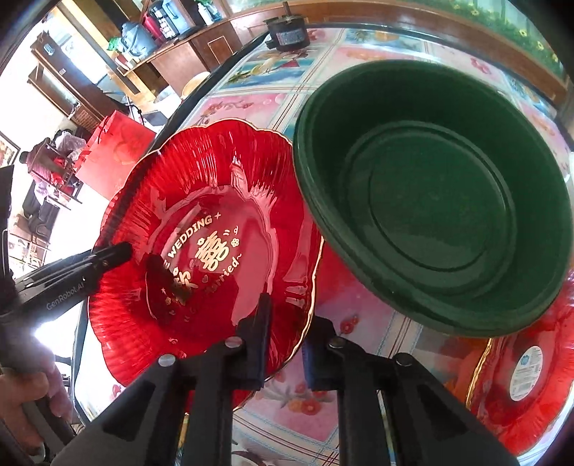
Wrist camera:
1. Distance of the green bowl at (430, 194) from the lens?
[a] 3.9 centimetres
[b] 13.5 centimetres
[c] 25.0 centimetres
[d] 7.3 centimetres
b
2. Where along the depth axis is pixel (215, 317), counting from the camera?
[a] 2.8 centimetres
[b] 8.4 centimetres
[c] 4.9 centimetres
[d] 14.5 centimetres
d
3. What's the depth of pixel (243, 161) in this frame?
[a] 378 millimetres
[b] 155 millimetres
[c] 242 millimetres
b
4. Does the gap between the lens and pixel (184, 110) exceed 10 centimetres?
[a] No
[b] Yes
b
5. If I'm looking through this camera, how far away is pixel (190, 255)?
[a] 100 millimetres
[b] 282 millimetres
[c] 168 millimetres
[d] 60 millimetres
c
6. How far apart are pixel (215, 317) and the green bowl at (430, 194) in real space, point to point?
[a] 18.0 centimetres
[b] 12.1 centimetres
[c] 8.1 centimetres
a
